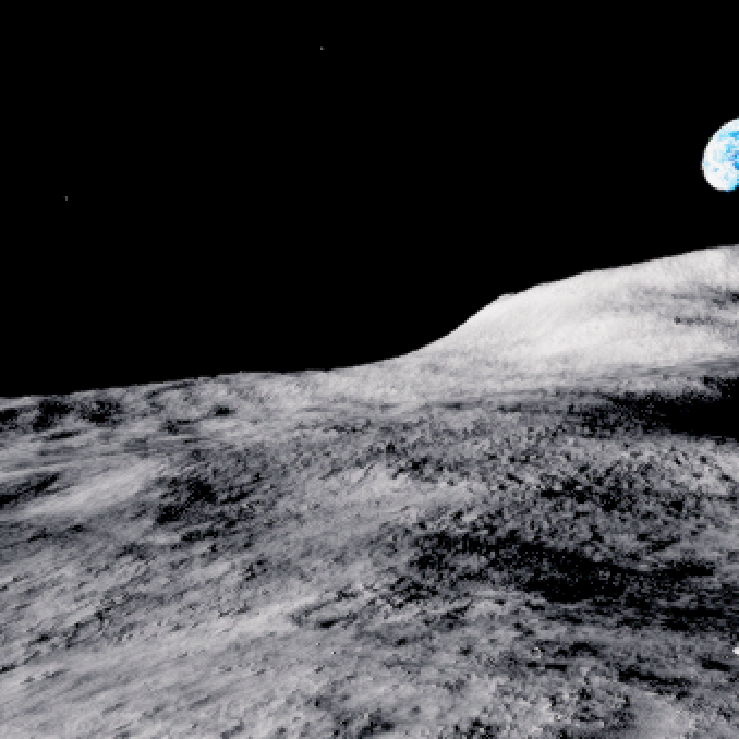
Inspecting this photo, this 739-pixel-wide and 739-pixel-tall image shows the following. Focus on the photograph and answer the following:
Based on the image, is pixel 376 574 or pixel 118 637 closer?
pixel 118 637

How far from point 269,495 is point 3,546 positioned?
18154 millimetres

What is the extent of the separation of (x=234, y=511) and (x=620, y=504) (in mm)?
26847

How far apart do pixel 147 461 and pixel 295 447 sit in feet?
54.3

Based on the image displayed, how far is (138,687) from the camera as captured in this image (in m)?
12.6

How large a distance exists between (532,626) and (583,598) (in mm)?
4969

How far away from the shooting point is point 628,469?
47577mm

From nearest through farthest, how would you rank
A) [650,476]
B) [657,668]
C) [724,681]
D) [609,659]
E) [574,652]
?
[724,681]
[657,668]
[609,659]
[574,652]
[650,476]

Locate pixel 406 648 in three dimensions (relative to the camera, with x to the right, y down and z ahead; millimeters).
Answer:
(681, 5090, 11962)

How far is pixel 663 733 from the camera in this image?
5.45 m

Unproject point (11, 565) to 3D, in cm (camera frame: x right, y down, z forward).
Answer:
(-1874, 1072, 3752)

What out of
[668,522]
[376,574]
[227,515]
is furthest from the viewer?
[227,515]

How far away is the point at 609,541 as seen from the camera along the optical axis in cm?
2891

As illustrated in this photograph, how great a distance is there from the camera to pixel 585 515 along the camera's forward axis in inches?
1411

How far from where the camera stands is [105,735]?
30.2 ft

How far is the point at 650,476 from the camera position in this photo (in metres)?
44.8

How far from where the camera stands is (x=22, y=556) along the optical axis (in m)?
39.7

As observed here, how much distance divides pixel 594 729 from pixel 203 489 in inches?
2190

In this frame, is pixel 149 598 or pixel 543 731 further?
pixel 149 598

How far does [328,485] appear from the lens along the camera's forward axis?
56.8 metres

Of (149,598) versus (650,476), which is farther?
(650,476)

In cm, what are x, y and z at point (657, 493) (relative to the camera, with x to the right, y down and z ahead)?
(1737, 769, 3994)

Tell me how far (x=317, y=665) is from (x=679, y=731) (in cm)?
722
